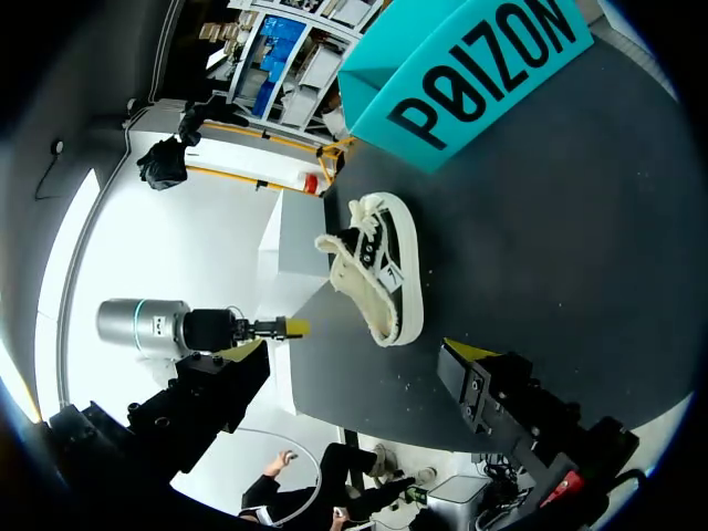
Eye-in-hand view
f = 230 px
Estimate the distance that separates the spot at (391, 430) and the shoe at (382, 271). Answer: The distance is about 27.9 cm.
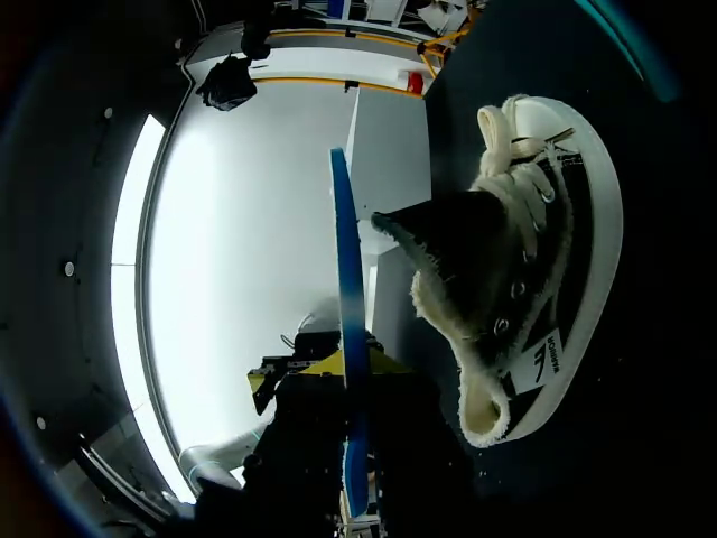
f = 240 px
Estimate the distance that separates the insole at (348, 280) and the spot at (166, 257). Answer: The distance is about 208.6 cm.
